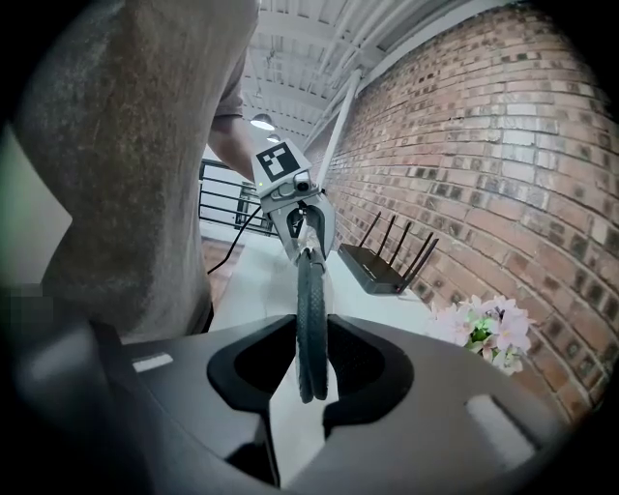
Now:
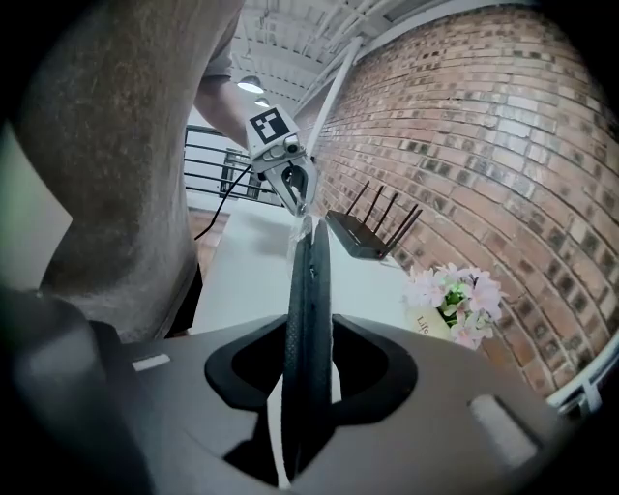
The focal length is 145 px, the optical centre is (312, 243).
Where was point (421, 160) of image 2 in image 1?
[431, 186]
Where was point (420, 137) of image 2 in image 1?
[427, 163]
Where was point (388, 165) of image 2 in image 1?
[398, 194]
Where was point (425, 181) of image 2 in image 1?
[437, 207]
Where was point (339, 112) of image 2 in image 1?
[346, 145]
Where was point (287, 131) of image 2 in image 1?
[297, 167]
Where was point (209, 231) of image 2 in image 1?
[224, 264]
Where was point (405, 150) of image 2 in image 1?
[414, 177]
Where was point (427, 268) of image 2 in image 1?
[448, 301]
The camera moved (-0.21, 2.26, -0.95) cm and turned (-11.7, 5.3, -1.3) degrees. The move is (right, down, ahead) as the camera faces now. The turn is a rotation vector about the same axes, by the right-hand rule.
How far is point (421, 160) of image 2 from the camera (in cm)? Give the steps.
Match in image 1: (431, 186)
Lens distortion: too large to triangulate
Depth by eye ≈ 47.3 cm
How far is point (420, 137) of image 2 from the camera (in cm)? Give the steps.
Match in image 1: (427, 163)
Lens distortion: too large to triangulate
Depth by eye ≈ 46.9 cm
